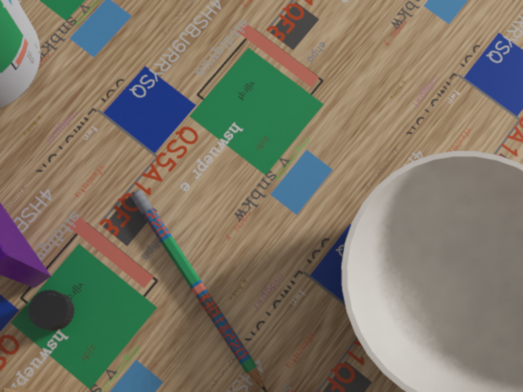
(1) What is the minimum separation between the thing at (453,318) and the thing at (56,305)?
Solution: 6.0 inches
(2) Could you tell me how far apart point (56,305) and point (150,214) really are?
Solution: 2.9 inches
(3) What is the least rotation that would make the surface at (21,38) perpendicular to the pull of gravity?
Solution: 90°
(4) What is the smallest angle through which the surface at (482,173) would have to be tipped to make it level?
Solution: 68°
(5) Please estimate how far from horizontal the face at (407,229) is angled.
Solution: 39°
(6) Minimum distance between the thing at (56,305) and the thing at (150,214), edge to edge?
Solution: 2.4 inches
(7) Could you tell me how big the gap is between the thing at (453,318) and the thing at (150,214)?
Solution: 2.5 inches
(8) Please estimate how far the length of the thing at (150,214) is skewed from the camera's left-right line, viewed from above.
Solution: 56°
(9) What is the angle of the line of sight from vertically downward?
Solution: 13°
